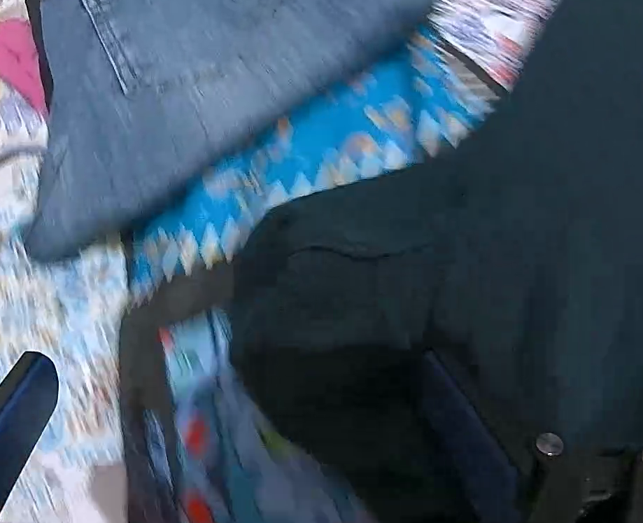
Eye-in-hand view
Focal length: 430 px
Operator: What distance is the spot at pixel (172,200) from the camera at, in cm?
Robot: 20.3 centimeters
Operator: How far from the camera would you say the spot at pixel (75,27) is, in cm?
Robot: 21.6 centimeters
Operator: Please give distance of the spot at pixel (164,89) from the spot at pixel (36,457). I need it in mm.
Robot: 216 millimeters
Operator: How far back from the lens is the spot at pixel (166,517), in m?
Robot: 0.152 meters
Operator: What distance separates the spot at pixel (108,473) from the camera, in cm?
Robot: 17.7 centimeters
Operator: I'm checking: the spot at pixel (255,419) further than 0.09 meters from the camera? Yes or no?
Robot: yes
